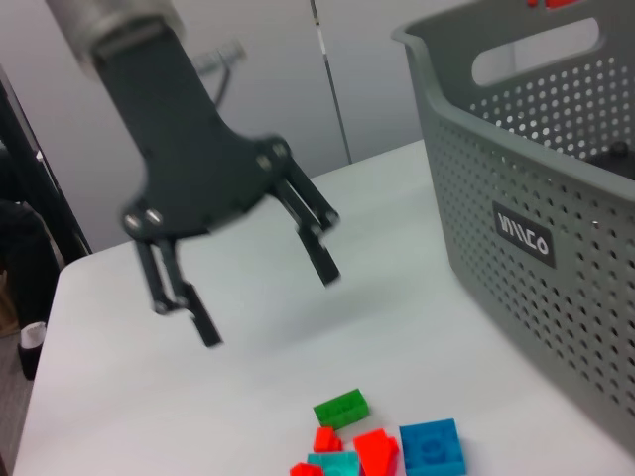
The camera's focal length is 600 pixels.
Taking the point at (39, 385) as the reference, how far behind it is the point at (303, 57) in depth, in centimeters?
Roughly 28.2 centimeters
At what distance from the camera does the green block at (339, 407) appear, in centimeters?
Roughly 37.0 centimeters
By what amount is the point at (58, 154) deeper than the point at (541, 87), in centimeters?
Roughly 31.3 centimeters
